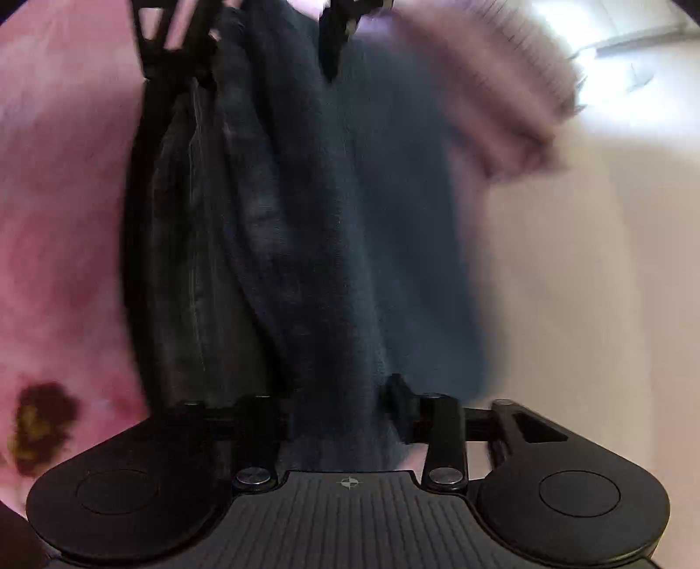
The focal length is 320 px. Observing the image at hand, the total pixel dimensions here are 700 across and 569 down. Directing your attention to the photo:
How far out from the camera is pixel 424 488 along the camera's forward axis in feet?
0.182

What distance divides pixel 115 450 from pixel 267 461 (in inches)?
1.41

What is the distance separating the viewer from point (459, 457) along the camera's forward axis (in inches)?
2.49

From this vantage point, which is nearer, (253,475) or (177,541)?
(177,541)

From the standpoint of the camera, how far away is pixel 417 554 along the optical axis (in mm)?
38

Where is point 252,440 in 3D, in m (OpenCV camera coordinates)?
(-0.021, 0.032, 0.069)

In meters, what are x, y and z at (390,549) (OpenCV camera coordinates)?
(0.007, 0.038, 0.040)

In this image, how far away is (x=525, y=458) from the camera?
0.057m

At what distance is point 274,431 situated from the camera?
74 millimetres

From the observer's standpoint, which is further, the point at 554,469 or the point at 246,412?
the point at 246,412

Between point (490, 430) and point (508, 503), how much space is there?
3.3 cm

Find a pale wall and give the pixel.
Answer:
(591,263)

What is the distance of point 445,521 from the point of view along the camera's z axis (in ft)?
0.146

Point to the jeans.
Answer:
(306, 219)

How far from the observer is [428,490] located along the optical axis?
5.5 cm

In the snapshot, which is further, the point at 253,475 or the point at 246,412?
the point at 246,412

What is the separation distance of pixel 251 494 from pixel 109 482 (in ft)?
0.098

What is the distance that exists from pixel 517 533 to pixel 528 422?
1.71 inches

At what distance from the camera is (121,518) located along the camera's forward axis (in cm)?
3.8
